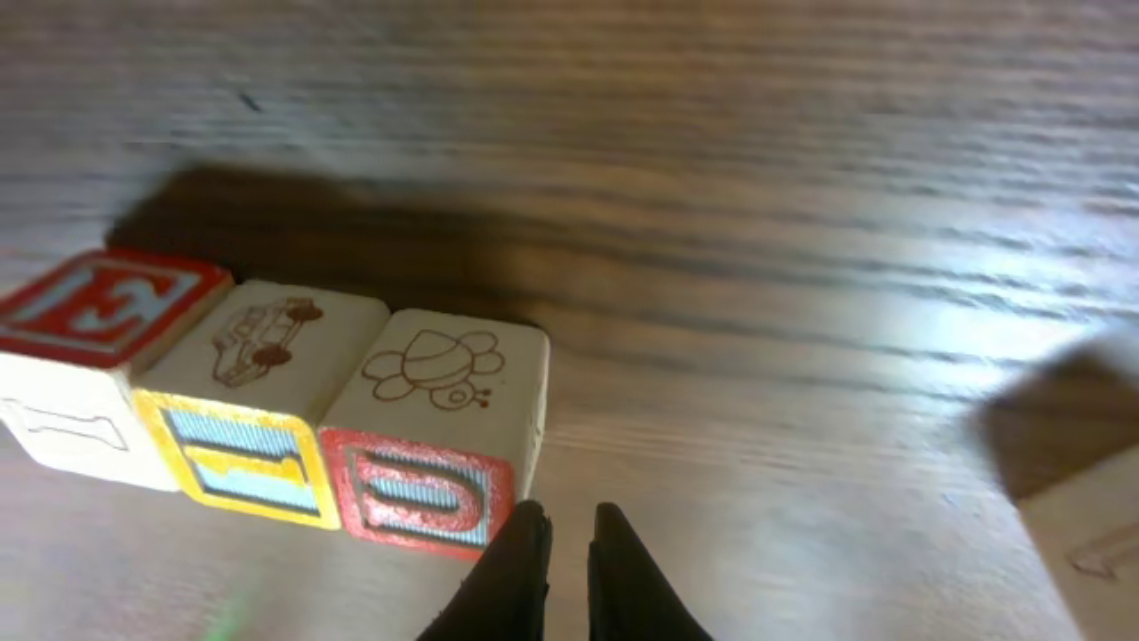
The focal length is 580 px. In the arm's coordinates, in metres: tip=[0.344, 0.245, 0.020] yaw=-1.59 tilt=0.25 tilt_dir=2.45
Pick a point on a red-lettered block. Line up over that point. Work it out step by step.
Red-lettered block: at (93, 321)
Going straight down, the gripper lands at: (587, 407)
Error right in the picture ≈ -0.082 m
Error up in the picture ≈ 0.026 m
Picture right, in the arm's axes = (cos(yaw), sin(yaw)) = (cos(-1.59), sin(-1.59)) = (-0.019, -1.000)
Picture up, in the arm's axes = (-sin(yaw), cos(yaw)) = (1.000, -0.019)
Move = error right · picture right + error up · picture up = -0.082 · (-0.019, -1.000) + 0.026 · (1.000, -0.019) = (0.028, 0.082) m
New position = tip + move = (0.344, 0.245) + (0.028, 0.082) = (0.372, 0.327) m
Length of the move = √(0.028² + 0.082²) = 0.087 m
Lined up already (within 0.02 m)? 0.087 ≥ 0.02, so no
